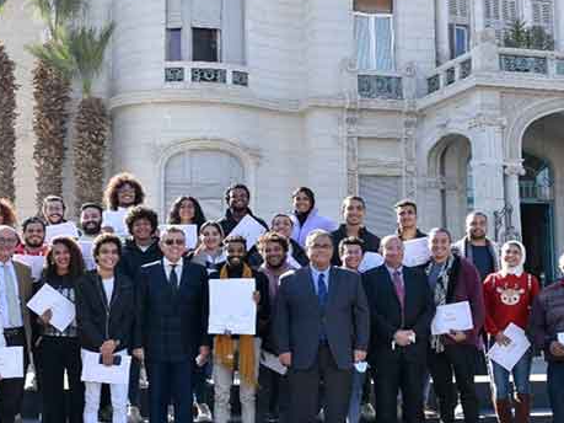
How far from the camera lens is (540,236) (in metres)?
27.2

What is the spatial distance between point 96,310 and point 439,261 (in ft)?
11.0

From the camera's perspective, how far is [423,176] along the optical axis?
81.5 ft

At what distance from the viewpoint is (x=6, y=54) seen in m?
23.1

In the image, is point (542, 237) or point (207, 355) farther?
point (542, 237)

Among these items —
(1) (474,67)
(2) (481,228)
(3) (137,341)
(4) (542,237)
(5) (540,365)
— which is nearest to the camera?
(3) (137,341)

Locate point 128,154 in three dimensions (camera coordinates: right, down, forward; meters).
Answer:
(-3.93, -1.46, 23.15)

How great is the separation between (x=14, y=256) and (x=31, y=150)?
1651 cm

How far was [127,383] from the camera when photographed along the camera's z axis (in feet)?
26.8

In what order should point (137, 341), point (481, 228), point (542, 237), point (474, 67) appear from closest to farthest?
point (137, 341) < point (481, 228) < point (474, 67) < point (542, 237)

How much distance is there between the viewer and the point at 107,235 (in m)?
8.35

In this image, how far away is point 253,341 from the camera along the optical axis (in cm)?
849

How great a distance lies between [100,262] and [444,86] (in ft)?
54.8

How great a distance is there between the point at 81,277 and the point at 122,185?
2.61 meters

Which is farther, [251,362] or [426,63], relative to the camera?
[426,63]

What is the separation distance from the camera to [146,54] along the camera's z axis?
23.0 meters

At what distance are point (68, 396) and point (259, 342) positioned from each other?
6.21 ft

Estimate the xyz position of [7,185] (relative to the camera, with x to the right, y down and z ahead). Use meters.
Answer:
(-6.94, -0.66, 22.70)

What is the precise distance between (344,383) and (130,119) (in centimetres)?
1592

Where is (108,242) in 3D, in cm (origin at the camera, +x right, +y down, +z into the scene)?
(-159, 29, 829)

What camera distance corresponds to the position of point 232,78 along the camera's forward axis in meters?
23.6

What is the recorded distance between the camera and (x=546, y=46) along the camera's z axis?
24.9 m

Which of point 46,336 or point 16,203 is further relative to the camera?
point 16,203
